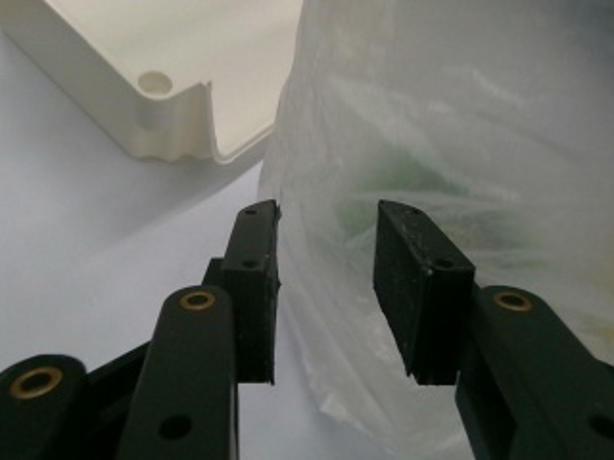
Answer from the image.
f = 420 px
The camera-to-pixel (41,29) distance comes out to 8.7 inches.
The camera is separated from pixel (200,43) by 12.7 inches.
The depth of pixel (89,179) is 9.6 inches.
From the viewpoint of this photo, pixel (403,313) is 3.5 inches away.
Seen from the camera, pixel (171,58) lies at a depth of 12.1 inches.
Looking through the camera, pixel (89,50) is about 7.7 inches away.
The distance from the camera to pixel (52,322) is 8.0 inches.
